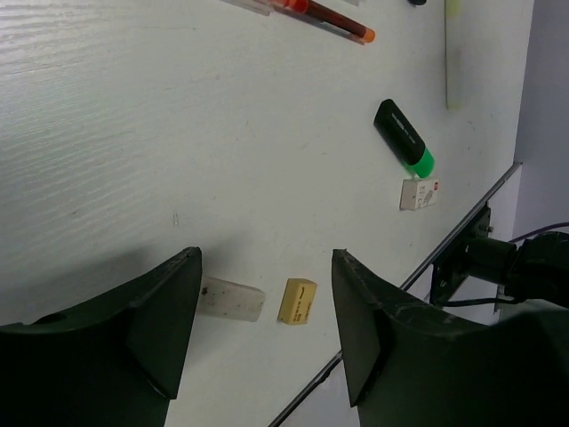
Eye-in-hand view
1. the depth at the spot at (x=174, y=229) in metres? Number only.
0.185
2. the depth at the spot at (x=452, y=47) in metres? Number only.
0.366
3. the depth at the spot at (x=507, y=47) in metres? Number only.
0.486
4. the depth at the spot at (x=424, y=141) in metres? Number only.
0.369
